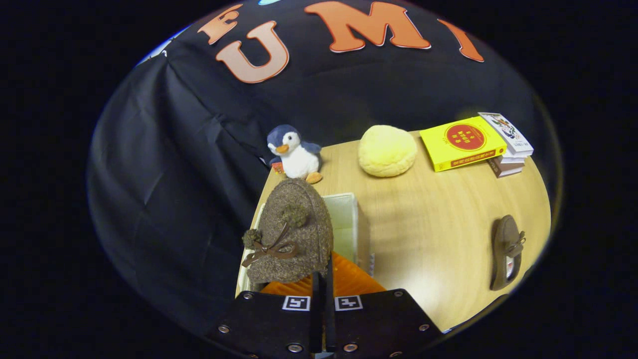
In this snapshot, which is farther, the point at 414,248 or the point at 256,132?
the point at 256,132

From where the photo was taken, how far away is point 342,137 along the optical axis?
0.672m

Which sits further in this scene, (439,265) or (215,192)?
(215,192)

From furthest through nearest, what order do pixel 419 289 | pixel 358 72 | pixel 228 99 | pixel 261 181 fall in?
pixel 261 181, pixel 228 99, pixel 358 72, pixel 419 289

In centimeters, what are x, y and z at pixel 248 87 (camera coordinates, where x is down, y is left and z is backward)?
(-48.4, 32.0, -52.3)

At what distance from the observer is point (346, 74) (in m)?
0.423

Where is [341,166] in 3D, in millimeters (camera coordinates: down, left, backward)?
(-76, -62, -552)

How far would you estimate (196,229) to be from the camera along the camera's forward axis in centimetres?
59.7

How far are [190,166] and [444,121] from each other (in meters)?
1.160

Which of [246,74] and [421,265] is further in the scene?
[246,74]

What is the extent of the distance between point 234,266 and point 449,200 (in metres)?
1.045

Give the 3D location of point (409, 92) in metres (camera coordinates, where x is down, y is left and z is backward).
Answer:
(-0.368, -0.297, -0.417)

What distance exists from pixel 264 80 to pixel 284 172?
44.3cm

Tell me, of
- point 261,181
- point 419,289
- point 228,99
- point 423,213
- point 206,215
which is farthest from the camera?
point 261,181

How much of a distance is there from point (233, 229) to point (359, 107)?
94.2 centimetres

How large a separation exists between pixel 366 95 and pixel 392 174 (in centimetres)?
33.6

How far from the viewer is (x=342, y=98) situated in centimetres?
51.5

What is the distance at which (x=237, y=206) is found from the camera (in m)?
0.863

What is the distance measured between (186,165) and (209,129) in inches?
9.51

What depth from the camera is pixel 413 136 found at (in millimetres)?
510

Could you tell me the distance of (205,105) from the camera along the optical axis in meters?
0.577

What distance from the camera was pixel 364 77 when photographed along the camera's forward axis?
0.419 meters

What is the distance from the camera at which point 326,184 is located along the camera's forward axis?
0.530 meters
